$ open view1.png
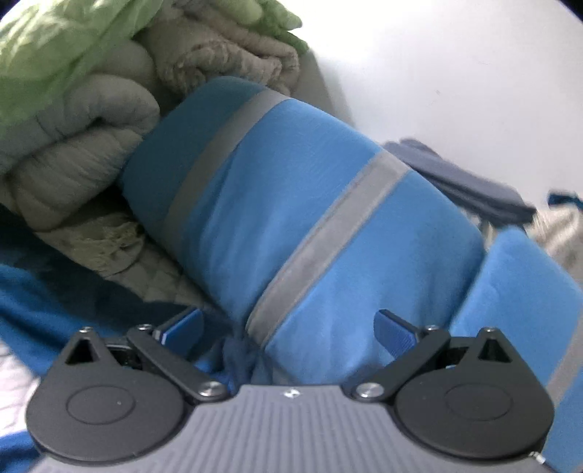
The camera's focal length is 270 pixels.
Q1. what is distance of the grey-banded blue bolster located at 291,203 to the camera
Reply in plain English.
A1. Along the camera's viewing axis, the grey-banded blue bolster located at 291,203 is 328 millimetres out.

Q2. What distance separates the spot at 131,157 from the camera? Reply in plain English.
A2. The spot at 131,157 is at a depth of 404 millimetres.

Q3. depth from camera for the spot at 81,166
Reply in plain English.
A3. The spot at 81,166 appears at a camera distance of 328 millimetres.

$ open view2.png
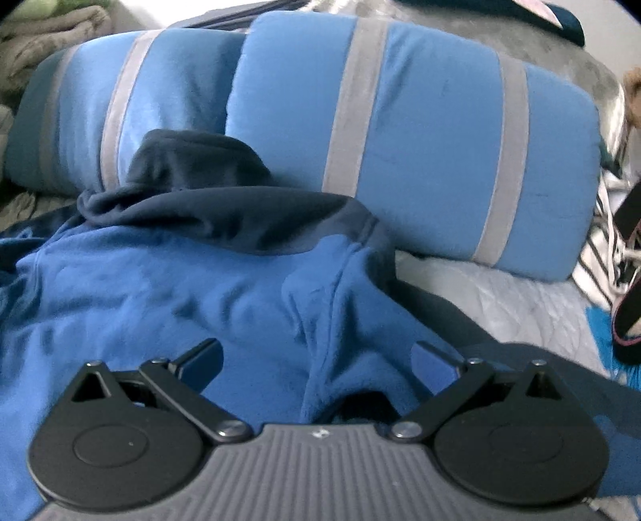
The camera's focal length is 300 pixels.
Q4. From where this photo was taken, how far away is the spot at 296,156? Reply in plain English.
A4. In this image, the depth of the spot at 296,156 is roughly 354 millimetres.

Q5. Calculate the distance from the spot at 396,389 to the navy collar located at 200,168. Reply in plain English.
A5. A string stretched from the spot at 396,389 to the navy collar located at 200,168 would measure 284 millimetres.

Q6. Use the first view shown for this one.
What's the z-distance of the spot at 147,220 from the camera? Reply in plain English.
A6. The depth of the spot at 147,220 is 404 millimetres.

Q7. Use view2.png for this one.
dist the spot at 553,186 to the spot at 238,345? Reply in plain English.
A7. distance from the spot at 553,186 to the spot at 238,345 is roughly 433 millimetres

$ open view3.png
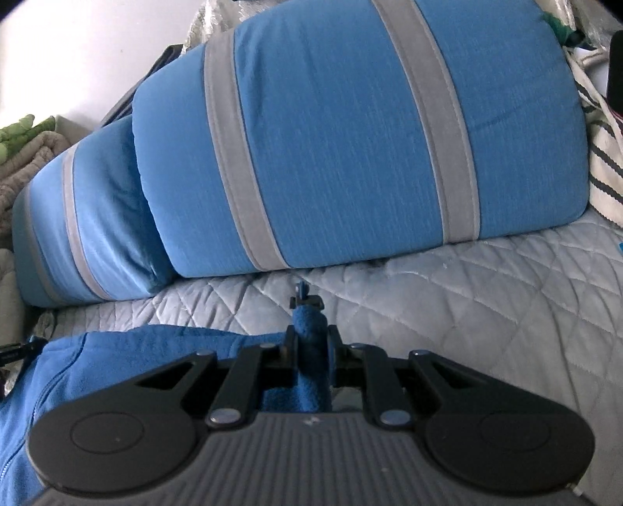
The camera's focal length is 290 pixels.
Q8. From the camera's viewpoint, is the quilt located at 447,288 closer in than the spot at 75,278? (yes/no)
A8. Yes.

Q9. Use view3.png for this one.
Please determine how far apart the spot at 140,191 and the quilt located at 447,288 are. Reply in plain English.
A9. The distance from the spot at 140,191 to the quilt located at 447,288 is 426 millimetres.

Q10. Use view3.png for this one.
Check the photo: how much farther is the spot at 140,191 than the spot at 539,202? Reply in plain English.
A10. The depth of the spot at 140,191 minus the depth of the spot at 539,202 comes out to 155 millimetres.

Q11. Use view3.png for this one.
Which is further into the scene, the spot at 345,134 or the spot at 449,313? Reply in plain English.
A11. In terms of distance to the camera, between the spot at 345,134 and the spot at 449,313 the larger belongs to the spot at 345,134.

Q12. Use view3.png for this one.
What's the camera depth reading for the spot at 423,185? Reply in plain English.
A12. The estimated depth of the spot at 423,185 from the camera is 251 millimetres.

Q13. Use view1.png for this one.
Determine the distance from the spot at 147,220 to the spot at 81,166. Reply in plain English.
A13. The 3D distance between the spot at 147,220 and the spot at 81,166 comes to 155 millimetres.

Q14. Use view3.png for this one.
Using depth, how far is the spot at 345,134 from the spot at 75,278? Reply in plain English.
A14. The spot at 345,134 and the spot at 75,278 sit about 549 millimetres from each other.

